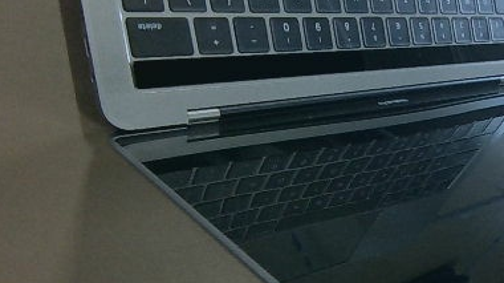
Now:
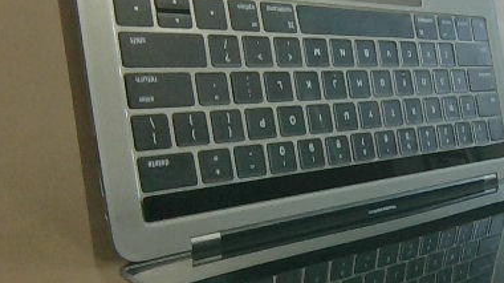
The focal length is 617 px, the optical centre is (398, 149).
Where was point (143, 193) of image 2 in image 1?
[133, 57]
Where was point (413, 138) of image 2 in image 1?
[426, 29]
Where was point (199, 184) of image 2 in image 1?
[195, 53]
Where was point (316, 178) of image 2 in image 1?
[323, 60]
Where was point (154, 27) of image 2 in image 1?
out of view
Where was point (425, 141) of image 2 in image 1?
[439, 33]
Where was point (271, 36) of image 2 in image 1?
out of view
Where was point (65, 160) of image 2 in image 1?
[46, 15]
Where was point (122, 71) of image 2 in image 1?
out of view
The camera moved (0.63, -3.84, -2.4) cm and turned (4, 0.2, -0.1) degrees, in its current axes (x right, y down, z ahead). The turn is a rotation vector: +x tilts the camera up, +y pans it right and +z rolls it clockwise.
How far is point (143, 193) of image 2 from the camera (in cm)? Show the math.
Match in image 1: (133, 57)
Lens distortion: small
With the camera's turn undone = (133, 57) rotated by (-4, -0.2, 0.1) degrees = (133, 100)
Parallax in y = 100 - 193 = -93 px
Pixels from centre = 100 - 149 = -49 px
Depth = (focal length * move down - pixels from centre * move ahead) / parallax = (617 * (-3.84) - (-49) * (-2.4)) / (-93) = (-2369.28 - 117.6) / (-93) = -2486.88 / (-93) = 26.7 cm
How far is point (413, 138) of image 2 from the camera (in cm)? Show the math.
Match in image 1: (426, 29)
Lens distortion: small
With the camera's turn undone = (426, 29) rotated by (-4, -0.2, 0.1) degrees = (424, 73)
Parallax in y = 73 - 138 = -65 px
Pixels from centre = 73 - 149 = -76 px
Depth = (focal length * move down - pixels from centre * move ahead) / parallax = (617 * (-3.84) - (-76) * (-2.4)) / (-65) = (-2369.28 - 182.4) / (-65) = -2551.68 / (-65) = 39.3 cm
